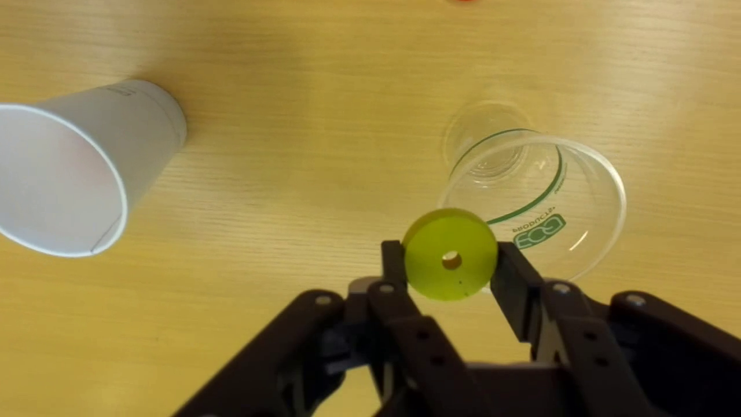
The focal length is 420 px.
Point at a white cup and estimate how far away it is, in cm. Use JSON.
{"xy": [62, 196], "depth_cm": 26.9}
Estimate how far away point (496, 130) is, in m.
0.305
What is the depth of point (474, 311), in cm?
39.6
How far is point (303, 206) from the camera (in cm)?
34.6
